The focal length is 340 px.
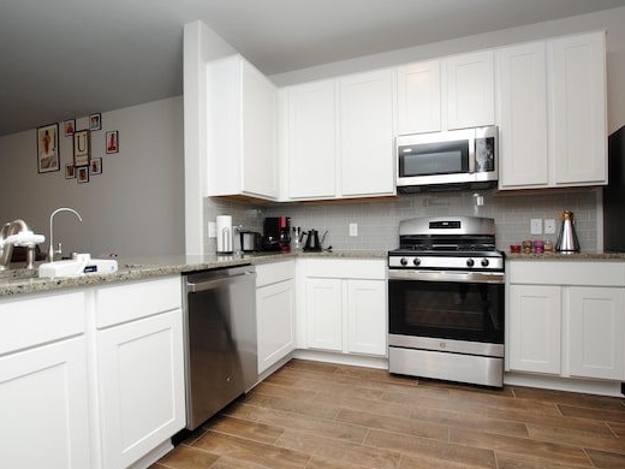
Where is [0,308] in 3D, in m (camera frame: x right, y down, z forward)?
(-0.93, 0.22, 1.02)

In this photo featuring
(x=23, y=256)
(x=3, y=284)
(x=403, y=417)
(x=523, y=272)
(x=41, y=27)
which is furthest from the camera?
(x=23, y=256)

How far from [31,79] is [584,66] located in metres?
5.06

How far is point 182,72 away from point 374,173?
2.28 m

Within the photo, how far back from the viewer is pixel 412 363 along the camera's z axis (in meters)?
2.49

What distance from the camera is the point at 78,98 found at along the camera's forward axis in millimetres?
4166

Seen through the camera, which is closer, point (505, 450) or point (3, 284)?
point (3, 284)

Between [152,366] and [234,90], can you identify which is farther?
[234,90]

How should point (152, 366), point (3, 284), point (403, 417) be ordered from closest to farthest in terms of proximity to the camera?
point (3, 284), point (152, 366), point (403, 417)

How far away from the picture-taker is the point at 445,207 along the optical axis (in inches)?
119

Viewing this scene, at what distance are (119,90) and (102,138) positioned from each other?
0.96m

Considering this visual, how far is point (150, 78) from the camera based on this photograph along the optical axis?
370 cm

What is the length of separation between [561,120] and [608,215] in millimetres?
782

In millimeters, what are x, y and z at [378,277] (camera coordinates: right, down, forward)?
(508, 333, 2660)

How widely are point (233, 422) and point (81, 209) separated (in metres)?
4.20

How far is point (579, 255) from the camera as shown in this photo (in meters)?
2.16

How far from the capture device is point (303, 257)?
2867mm

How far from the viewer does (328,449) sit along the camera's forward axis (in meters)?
1.66

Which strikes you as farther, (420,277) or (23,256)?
(23,256)

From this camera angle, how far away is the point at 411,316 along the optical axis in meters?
2.52

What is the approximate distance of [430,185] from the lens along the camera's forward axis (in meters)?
2.77

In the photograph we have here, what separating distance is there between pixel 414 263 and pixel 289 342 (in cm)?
116

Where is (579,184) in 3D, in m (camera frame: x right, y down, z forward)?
(1.88, -0.35, 2.42)
